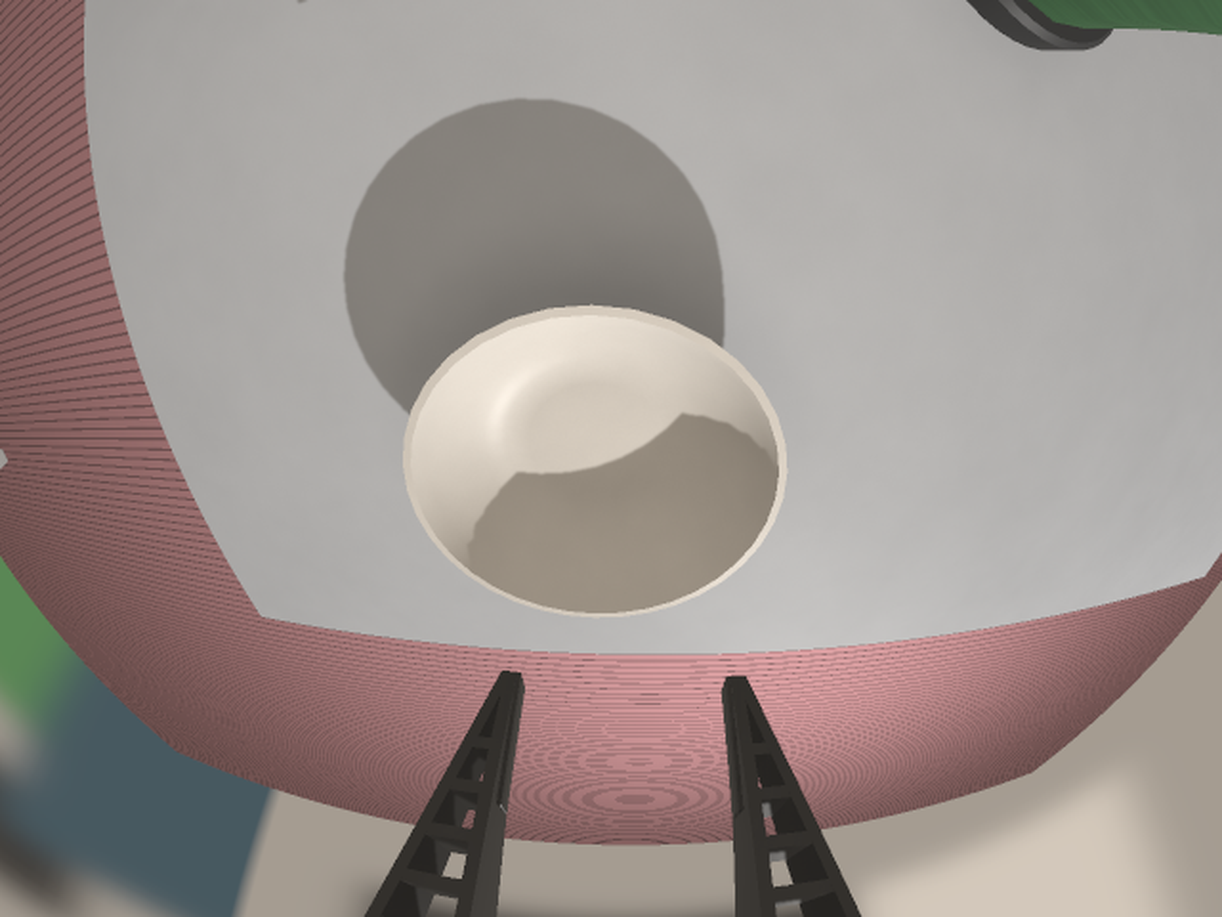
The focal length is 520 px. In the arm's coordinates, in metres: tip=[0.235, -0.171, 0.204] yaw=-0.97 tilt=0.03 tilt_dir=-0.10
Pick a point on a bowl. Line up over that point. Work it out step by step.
Bowl: at (594, 461)
Where the gripper would land: (622, 446)
Offset right in the image ~ -0.011 m
Offset up in the image ~ -0.008 m
Image right, in the arm's axes = (cos(yaw), sin(yaw)) = (cos(-0.97), sin(-0.97)) = (0.565, -0.825)
Image up, in the arm's axes = (-sin(yaw), cos(yaw)) = (0.825, 0.565)
Move = offset right * image right + offset up * image up = -0.011 * (0.565, -0.825) + (-0.008) * (0.825, 0.565) = (-0.013, 0.005) m
Target = tip + move = (0.235, -0.171) + (-0.013, 0.005) = (0.222, -0.166) m
Distance to move = sqrt((-0.013)**2 + 0.005**2) = 0.014 m
Lined up to begin with (within 0.02 m)? 0.014 < 0.02, so yes
